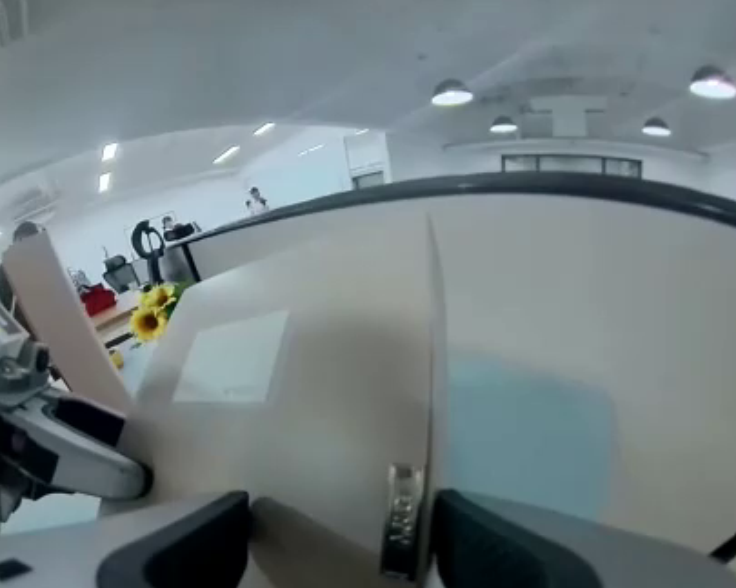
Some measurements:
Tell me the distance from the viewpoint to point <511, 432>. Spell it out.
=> Twenty-eight centimetres.
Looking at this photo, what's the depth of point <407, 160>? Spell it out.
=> Five hundred seventy-five centimetres.
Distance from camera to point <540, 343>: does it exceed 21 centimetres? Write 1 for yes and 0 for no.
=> 1
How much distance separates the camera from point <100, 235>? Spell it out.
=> Four hundred forty centimetres.
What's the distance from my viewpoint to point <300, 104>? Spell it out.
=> Three hundred thirty centimetres.
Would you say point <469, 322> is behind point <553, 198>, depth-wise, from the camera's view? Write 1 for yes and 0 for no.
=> 1
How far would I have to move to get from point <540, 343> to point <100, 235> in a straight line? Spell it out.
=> Seven hundred thirty-two centimetres.
